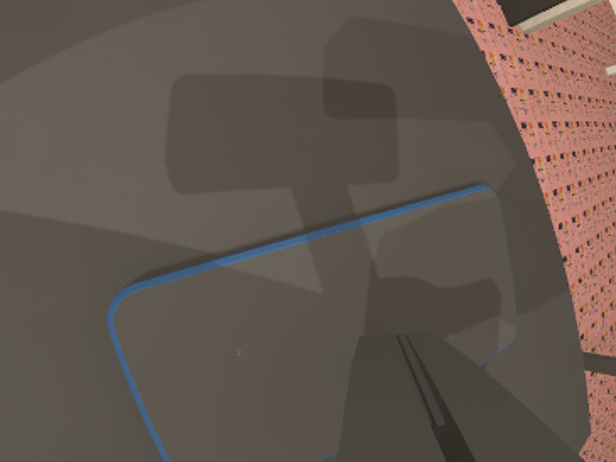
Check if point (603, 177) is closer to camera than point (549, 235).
No

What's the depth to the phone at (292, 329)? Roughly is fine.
Roughly 10 cm

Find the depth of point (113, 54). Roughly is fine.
Roughly 9 cm

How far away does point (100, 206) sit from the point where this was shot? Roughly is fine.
Roughly 9 cm

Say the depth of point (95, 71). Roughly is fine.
Roughly 9 cm

